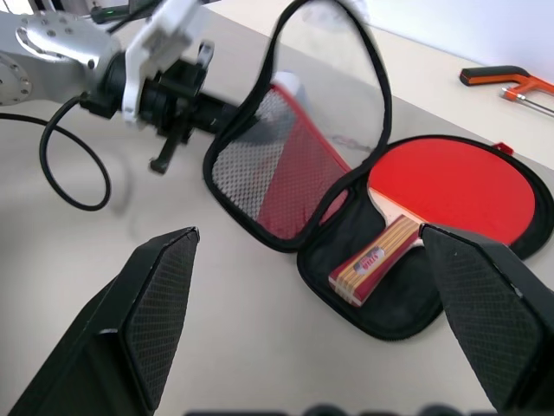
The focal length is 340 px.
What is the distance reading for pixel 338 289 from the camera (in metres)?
0.268

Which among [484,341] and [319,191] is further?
[319,191]

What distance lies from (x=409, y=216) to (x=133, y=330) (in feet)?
0.987

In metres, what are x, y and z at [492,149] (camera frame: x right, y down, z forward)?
(0.246, -0.066, 0.377)

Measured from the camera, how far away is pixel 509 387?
6.6cm

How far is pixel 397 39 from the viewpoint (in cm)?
62.5

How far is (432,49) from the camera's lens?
598 mm

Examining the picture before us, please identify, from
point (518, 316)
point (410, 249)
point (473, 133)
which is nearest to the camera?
point (518, 316)

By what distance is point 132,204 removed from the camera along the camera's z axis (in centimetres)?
33.7

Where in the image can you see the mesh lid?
[291, 169]

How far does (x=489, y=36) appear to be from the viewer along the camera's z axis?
53.7 centimetres

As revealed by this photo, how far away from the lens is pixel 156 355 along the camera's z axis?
0.071 meters

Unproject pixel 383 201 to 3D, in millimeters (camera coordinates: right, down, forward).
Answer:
(108, -7, 333)

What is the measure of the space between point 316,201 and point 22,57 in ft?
0.827

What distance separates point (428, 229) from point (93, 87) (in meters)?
0.257

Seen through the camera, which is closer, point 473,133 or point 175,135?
point 175,135

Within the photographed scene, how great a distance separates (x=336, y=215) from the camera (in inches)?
12.45

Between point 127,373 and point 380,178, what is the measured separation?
0.323 meters
